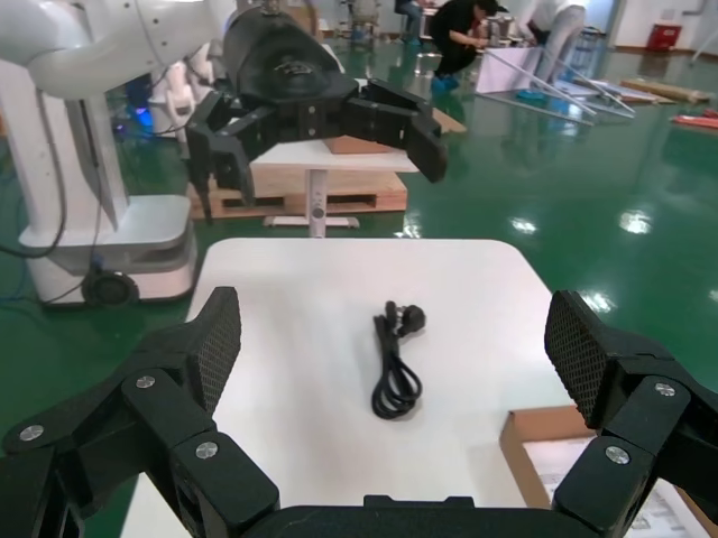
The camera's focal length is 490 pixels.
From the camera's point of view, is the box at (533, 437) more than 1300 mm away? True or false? False
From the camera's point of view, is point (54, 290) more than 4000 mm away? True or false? False
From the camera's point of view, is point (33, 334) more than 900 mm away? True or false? True
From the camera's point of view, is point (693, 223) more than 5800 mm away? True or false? False
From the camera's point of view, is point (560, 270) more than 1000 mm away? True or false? True
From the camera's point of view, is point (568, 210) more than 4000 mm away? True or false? False
